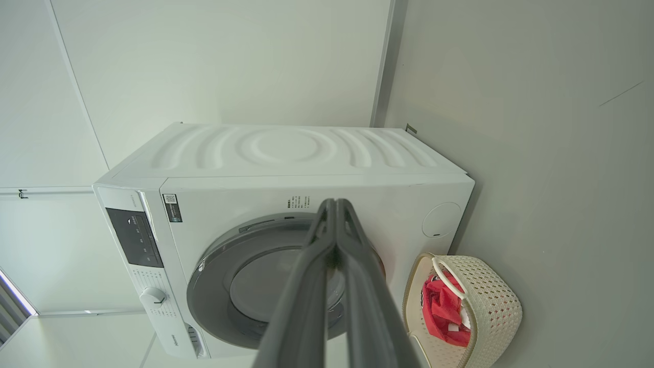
### How far into the scene is the surface at (349,87), counting from the camera? Reply in plain English.
The distance between the camera and the surface at (349,87) comes out to 94.8 centimeters.

### Camera-to-surface at (295,46) range? Reply in plain English.
The range from the camera to the surface at (295,46) is 84.7 centimeters.

### Give me the direct distance from the surface at (322,115) to the surface at (99,249). Reply in plain English.
The surface at (322,115) and the surface at (99,249) are 120.5 centimeters apart.

### How far off is the surface at (403,34) from whoever took this picture? Reply in plain English.
Seen from the camera, the surface at (403,34) lies at a depth of 99.8 centimeters.

